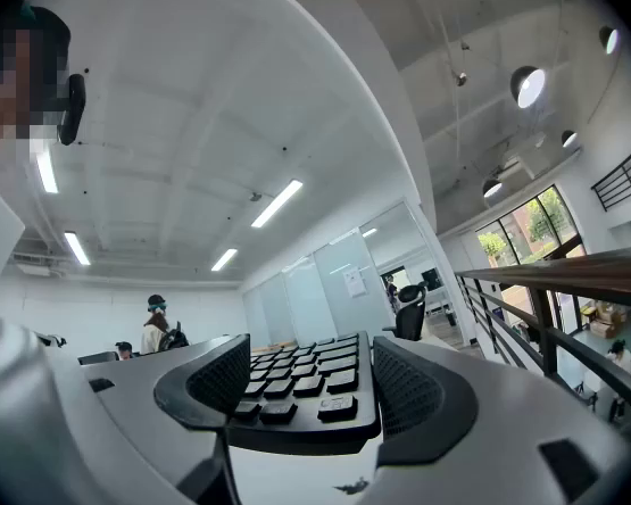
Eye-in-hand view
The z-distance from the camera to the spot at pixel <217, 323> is 160.0 in.
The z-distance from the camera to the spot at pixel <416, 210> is 87.7 in.
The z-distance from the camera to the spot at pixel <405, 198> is 92.0 in.
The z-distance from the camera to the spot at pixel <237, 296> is 190.3 in.
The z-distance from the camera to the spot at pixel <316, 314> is 119.3 in.
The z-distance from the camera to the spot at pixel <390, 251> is 96.8 in.
